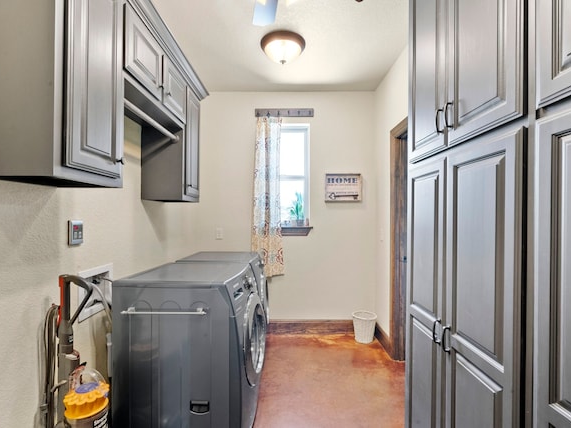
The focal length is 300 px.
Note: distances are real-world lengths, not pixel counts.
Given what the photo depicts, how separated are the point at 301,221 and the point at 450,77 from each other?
7.96ft

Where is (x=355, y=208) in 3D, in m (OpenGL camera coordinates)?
(0.80, 0.06, -3.38)

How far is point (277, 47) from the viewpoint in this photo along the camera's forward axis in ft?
7.63

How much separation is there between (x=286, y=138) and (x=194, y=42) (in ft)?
4.57

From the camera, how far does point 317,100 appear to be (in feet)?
11.1

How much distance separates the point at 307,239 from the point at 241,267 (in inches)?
58.5

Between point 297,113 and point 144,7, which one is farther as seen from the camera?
point 297,113

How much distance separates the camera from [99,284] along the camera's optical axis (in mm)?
1687

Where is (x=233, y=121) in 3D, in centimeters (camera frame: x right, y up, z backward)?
(-60, 106, -340)

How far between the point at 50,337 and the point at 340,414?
1.80 m

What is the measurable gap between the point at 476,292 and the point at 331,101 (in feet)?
9.49

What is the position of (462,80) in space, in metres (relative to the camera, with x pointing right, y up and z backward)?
(0.61, 0.46, -1.02)

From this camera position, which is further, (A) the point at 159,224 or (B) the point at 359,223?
(B) the point at 359,223

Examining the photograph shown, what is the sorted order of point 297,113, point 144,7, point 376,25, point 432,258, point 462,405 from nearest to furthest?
1. point 462,405
2. point 432,258
3. point 144,7
4. point 376,25
5. point 297,113

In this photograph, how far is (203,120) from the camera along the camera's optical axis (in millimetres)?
3418

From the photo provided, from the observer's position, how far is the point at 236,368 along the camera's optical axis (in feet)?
4.95

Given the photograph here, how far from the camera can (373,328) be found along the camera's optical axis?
3.13 meters

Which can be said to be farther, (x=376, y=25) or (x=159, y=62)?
(x=376, y=25)

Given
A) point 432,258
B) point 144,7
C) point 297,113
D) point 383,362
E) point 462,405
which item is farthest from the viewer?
point 297,113

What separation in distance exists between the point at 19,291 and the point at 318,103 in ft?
10.0

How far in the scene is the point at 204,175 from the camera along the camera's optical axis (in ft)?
11.2

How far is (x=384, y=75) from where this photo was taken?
297cm

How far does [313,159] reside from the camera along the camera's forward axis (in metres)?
3.40
